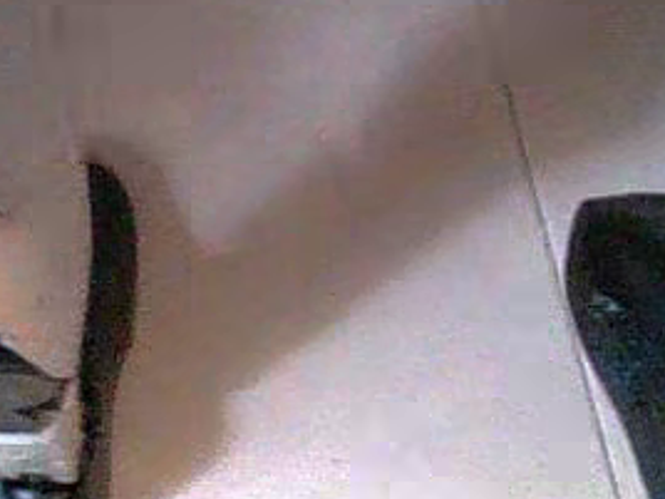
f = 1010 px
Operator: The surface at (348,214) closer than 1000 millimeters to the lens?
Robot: Yep.
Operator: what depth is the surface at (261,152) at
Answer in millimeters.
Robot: 534 millimeters.
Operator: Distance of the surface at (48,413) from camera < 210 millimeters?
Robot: Nope.
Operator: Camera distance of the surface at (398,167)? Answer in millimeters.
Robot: 539 millimeters.
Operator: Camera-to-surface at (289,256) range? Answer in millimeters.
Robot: 541 millimeters.
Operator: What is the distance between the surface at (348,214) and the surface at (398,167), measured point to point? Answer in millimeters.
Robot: 36 millimeters.
